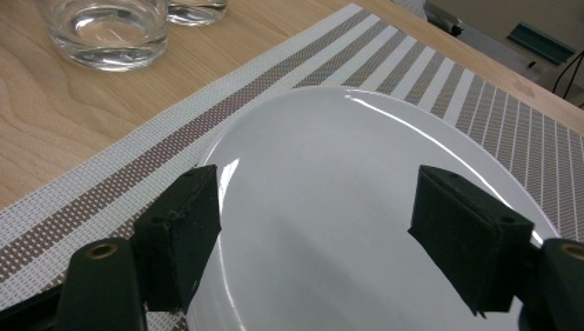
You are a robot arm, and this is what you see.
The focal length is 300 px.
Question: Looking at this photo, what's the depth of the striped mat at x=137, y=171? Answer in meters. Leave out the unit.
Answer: 0.14

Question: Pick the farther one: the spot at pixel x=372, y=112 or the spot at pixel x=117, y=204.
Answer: spot at pixel x=372, y=112

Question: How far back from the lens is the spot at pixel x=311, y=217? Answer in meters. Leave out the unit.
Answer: 0.15

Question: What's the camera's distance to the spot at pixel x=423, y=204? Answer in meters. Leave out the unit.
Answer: 0.09

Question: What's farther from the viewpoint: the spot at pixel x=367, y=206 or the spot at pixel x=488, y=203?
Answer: spot at pixel x=367, y=206

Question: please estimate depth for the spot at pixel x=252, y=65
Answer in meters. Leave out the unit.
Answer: 0.21

